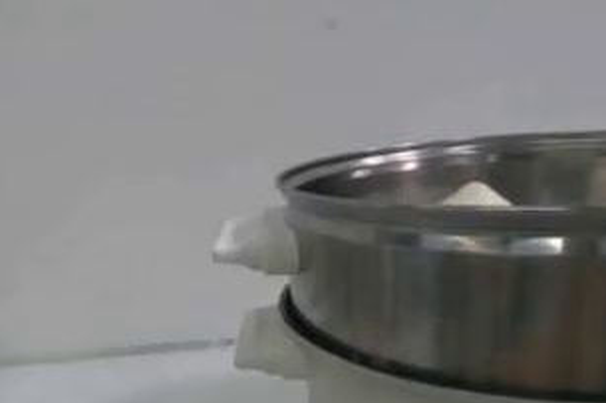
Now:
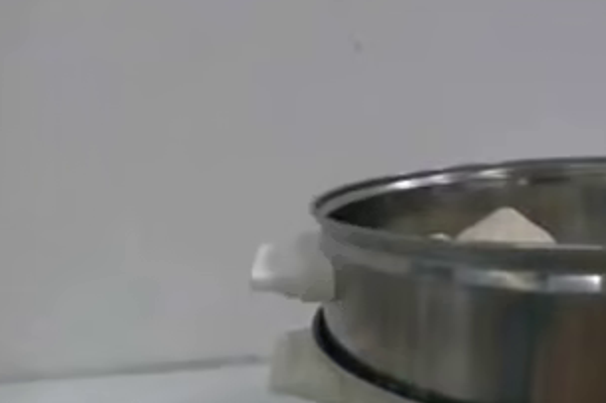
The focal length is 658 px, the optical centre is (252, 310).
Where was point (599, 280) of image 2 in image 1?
[560, 243]
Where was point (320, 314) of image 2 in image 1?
[287, 290]
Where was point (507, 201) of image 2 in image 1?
[477, 176]
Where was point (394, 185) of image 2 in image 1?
[362, 161]
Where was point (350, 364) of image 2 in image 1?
[315, 337]
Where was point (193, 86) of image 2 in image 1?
[165, 64]
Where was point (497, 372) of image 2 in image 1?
[461, 339]
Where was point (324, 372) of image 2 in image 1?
[291, 347]
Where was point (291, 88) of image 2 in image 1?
[264, 67]
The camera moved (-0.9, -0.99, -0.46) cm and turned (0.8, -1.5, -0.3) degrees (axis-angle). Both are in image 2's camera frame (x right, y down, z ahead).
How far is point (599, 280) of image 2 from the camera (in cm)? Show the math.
Match in image 1: (560, 243)
Lens distortion: small
With the camera's turn undone = (560, 243) rotated by (-0.8, 1.5, 0.3) degrees = (581, 253)
Disparity in y = 253 - 280 = -27 px
Pixels from centre = 253 - 310 = -57 px
Depth = (focal length * move down - pixels from centre * move ahead) / disparity = (658 * (-0.99) - (-57) * (-0.46)) / (-27) = (-651.42 - 26.22) / (-27) = -677.64 / (-27) = 25.1 cm
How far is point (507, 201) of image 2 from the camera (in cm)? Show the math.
Match in image 1: (477, 176)
Lens distortion: small
With the camera's turn undone = (477, 176) rotated by (-0.8, 1.5, 0.3) degrees = (496, 186)
Disparity in y = 186 - 201 = -15 px
Pixels from centre = 186 - 310 = -124 px
Depth = (focal length * move down - pixels from centre * move ahead) / disparity = (658 * (-0.99) - (-124) * (-0.46)) / (-15) = (-651.42 - 57.04) / (-15) = -708.46 / (-15) = 47.2 cm
